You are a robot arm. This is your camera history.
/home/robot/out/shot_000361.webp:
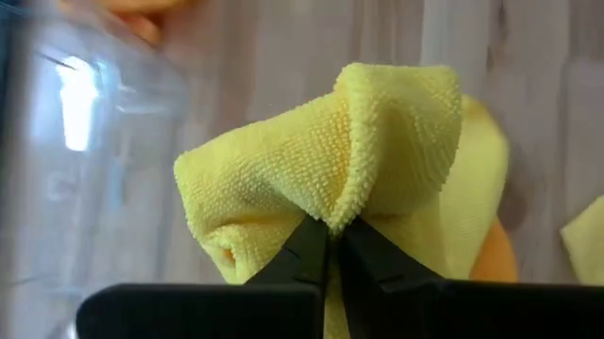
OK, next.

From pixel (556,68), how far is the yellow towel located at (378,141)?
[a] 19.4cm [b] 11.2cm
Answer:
[a] 19.4cm
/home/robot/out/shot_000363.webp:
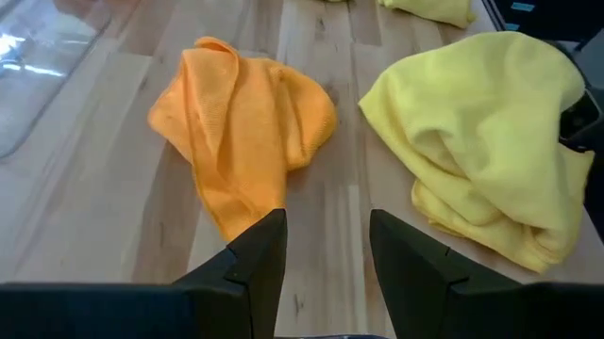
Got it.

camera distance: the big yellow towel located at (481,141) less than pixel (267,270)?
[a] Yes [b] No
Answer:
[b] No
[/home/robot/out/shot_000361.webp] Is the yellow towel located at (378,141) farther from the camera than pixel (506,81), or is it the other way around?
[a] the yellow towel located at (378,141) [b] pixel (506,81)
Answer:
[b] pixel (506,81)
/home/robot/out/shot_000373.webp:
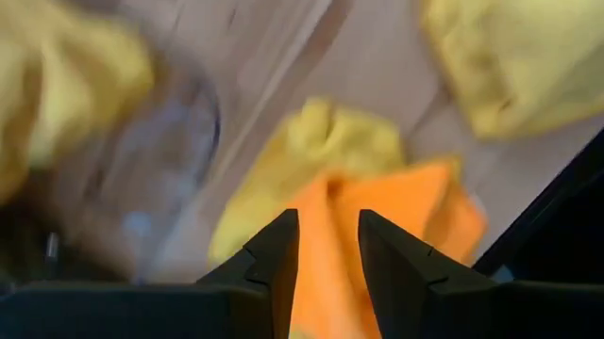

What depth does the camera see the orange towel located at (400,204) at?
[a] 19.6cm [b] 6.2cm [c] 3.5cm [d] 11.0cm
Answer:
[a] 19.6cm
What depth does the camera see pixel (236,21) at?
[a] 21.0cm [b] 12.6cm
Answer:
[a] 21.0cm
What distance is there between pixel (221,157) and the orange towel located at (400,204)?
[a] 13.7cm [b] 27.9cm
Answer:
[a] 13.7cm
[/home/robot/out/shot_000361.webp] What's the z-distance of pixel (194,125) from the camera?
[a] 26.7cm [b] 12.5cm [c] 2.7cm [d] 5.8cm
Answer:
[a] 26.7cm
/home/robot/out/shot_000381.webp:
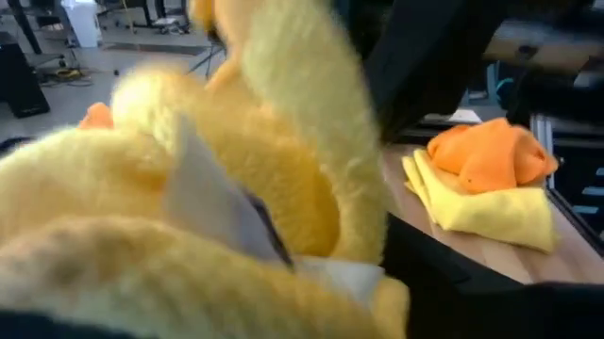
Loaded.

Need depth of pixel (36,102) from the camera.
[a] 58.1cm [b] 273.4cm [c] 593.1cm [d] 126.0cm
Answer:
[b] 273.4cm
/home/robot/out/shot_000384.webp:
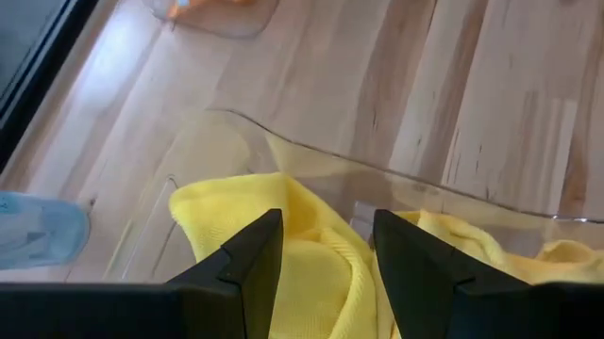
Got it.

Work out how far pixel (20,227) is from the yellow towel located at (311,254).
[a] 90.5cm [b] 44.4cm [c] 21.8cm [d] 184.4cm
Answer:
[c] 21.8cm
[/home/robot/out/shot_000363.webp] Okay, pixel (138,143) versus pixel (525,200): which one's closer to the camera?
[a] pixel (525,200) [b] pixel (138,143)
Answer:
[a] pixel (525,200)
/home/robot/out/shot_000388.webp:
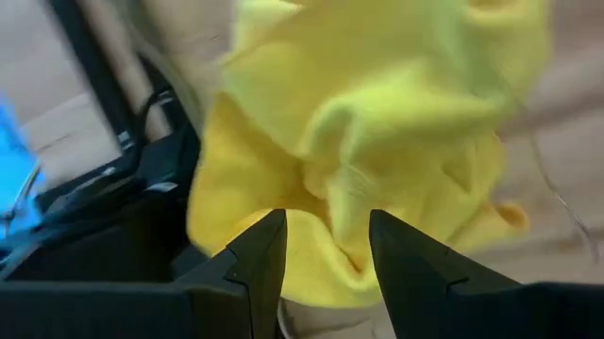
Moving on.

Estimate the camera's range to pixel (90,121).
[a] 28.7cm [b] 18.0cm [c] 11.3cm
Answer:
[a] 28.7cm
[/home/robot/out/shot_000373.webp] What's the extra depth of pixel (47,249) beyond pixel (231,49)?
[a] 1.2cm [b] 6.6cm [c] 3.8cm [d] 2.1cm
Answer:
[c] 3.8cm
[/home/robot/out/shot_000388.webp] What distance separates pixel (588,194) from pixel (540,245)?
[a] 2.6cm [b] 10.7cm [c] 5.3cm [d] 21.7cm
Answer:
[c] 5.3cm
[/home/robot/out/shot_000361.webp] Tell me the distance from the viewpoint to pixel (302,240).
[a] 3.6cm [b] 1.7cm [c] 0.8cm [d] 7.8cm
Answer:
[d] 7.8cm
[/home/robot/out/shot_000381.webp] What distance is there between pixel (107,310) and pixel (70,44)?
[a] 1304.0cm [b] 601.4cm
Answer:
[b] 601.4cm
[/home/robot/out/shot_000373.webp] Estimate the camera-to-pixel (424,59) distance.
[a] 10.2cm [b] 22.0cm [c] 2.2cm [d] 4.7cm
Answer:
[b] 22.0cm
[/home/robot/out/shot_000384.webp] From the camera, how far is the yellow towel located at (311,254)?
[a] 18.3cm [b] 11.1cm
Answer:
[a] 18.3cm
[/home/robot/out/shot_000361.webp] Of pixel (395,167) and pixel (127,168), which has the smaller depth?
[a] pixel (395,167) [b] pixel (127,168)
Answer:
[a] pixel (395,167)
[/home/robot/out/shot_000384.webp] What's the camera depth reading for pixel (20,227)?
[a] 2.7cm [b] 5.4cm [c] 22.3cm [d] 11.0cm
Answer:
[c] 22.3cm
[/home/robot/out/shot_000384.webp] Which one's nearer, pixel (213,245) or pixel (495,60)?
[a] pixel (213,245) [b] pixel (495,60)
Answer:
[a] pixel (213,245)
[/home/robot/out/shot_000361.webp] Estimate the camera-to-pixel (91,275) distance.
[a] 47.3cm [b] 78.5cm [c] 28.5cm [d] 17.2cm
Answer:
[c] 28.5cm
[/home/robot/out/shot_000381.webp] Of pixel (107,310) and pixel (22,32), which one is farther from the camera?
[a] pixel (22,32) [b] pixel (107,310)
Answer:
[a] pixel (22,32)
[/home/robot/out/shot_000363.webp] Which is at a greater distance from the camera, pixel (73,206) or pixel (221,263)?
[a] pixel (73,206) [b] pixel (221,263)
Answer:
[a] pixel (73,206)
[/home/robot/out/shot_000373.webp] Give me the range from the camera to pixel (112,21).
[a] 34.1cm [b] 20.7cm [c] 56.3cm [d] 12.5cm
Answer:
[b] 20.7cm
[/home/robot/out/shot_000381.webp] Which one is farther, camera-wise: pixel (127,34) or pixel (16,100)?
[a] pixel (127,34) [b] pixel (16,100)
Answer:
[a] pixel (127,34)
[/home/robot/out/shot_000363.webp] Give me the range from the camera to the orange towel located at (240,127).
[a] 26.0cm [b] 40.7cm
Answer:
[a] 26.0cm
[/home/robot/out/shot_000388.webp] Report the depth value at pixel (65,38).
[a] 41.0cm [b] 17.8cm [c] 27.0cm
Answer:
[c] 27.0cm
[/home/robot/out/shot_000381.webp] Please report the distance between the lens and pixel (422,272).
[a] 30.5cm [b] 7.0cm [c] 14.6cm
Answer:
[b] 7.0cm
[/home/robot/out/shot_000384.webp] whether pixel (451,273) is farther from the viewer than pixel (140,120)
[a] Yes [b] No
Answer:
[b] No
